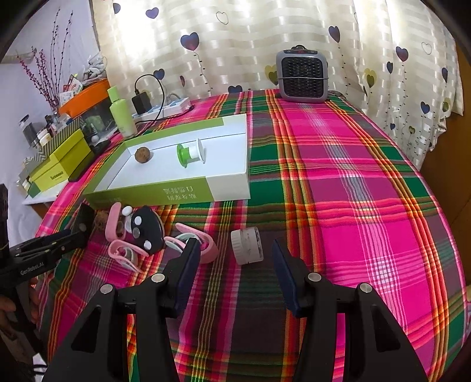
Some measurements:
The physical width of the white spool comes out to 2.1 centimetres.
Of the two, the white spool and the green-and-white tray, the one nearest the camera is the white spool.
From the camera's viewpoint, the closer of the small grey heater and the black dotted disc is the black dotted disc.
